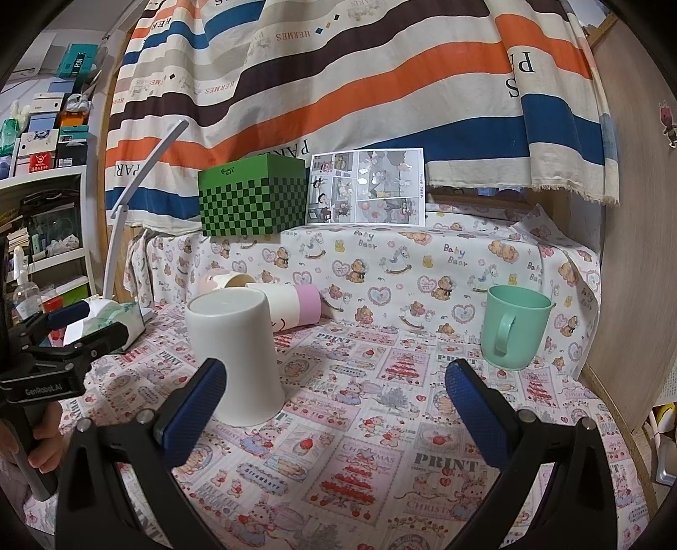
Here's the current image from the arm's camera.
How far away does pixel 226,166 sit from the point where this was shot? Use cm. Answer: 39.2cm.
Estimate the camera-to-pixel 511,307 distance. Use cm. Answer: 23.4cm.
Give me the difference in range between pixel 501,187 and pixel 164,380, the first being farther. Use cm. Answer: 7.3cm.
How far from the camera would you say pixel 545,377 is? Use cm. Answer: 22.7cm.
